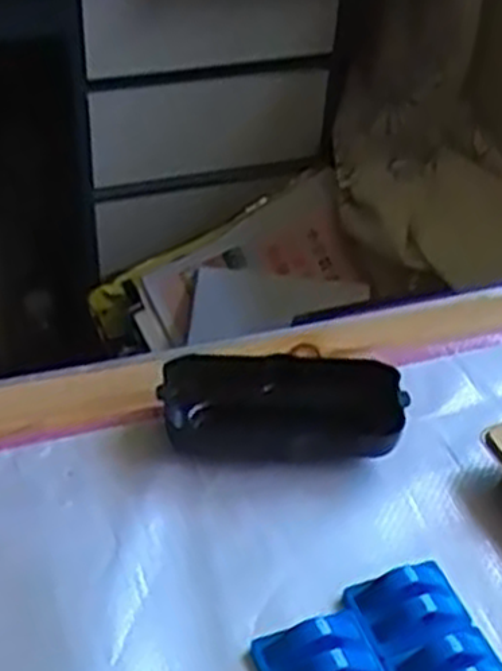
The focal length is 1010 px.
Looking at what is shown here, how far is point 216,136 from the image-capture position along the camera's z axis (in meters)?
1.231

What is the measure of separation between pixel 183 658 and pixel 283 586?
5.2 cm

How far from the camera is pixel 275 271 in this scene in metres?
1.278

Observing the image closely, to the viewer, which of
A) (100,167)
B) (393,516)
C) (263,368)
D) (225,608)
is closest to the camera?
(225,608)

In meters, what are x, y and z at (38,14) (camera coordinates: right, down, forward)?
(-0.223, -0.336, 1.098)

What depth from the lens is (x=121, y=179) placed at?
125.1 centimetres

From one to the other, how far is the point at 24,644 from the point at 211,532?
8.9cm

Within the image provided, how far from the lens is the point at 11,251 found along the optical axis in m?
1.728

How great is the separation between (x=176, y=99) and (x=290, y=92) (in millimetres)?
134

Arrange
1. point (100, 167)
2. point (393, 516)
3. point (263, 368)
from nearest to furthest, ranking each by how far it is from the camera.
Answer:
1. point (393, 516)
2. point (263, 368)
3. point (100, 167)

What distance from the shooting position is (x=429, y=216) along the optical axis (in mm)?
1231

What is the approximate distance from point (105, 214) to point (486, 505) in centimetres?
91.3

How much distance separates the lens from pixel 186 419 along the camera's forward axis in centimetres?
46.9

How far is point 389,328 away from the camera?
54.6cm

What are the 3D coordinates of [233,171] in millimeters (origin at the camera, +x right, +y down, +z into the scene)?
(-21, -204, 1290)

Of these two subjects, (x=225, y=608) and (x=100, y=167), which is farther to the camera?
(x=100, y=167)

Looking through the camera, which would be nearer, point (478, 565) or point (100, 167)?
point (478, 565)

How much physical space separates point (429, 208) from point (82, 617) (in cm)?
92.9

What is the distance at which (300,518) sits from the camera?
0.432m

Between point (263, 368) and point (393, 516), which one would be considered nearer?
point (393, 516)

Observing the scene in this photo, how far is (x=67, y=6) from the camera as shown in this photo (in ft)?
3.595

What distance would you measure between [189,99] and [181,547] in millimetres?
871

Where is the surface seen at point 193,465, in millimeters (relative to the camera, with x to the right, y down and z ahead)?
(-26, 59, 453)
